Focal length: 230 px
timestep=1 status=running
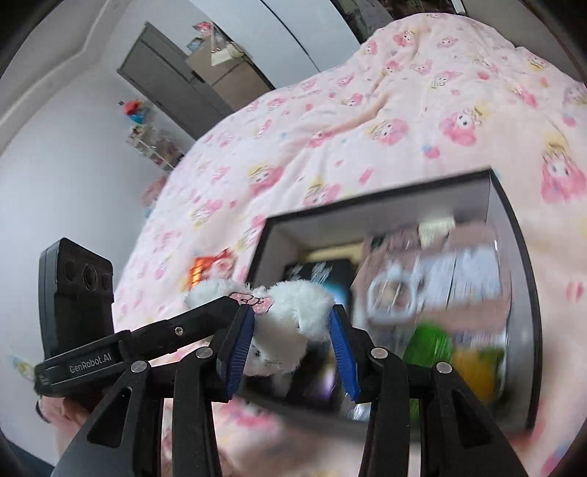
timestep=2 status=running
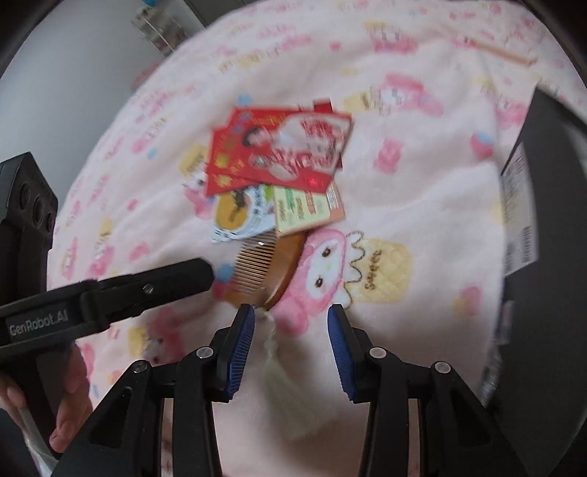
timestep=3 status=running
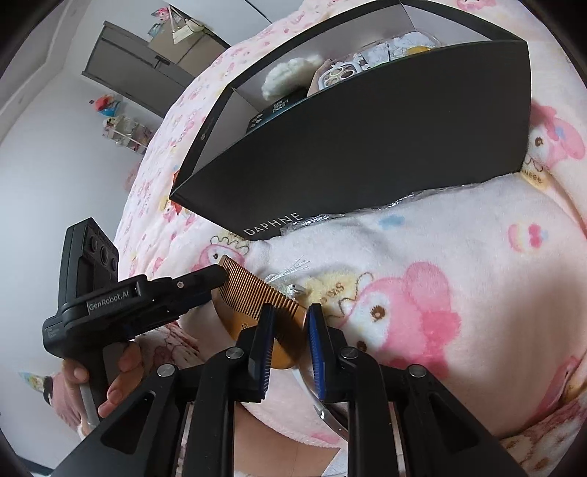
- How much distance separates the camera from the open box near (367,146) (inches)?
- 4.8 inches
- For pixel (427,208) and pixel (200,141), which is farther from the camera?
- pixel (200,141)
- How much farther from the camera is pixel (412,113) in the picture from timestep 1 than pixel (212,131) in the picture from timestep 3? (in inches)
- 3.1 inches
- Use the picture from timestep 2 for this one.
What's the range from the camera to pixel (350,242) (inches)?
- 5.9 inches
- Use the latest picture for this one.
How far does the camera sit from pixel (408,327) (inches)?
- 3.4 inches
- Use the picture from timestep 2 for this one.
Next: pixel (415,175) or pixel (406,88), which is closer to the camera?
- pixel (415,175)
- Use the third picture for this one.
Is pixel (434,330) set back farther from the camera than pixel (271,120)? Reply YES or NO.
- NO
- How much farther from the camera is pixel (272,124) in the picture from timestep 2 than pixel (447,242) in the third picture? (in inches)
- 3.7 inches
